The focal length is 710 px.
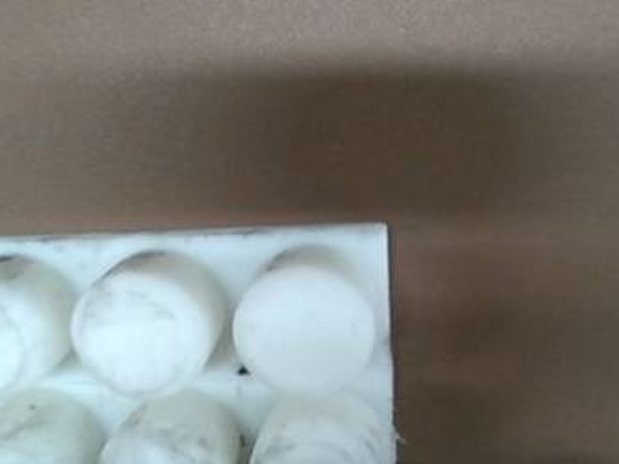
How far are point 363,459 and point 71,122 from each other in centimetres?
9.0

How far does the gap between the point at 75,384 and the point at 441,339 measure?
0.260 feet

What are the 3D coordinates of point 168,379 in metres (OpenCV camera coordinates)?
(-0.027, 0.028, 0.136)

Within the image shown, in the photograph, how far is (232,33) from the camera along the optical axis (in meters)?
0.14

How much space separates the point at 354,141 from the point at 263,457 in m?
0.07

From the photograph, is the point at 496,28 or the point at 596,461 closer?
the point at 496,28

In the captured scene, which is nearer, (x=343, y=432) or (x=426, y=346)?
(x=343, y=432)

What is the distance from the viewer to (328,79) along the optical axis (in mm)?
142

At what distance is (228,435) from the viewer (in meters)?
0.14

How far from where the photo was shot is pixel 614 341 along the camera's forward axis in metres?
0.15

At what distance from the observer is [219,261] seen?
0.14m

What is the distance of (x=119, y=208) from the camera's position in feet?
0.50

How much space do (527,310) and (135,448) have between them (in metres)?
0.09

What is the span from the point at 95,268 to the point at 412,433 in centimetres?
7.9

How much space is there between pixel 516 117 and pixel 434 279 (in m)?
0.04

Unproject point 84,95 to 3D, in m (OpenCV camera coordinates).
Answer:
(-0.046, -0.028, 0.148)

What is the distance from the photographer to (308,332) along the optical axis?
0.13 metres

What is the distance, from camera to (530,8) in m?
0.14

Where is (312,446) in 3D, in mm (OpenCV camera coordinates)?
(1, 41, 133)

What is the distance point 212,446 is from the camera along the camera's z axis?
0.457 feet
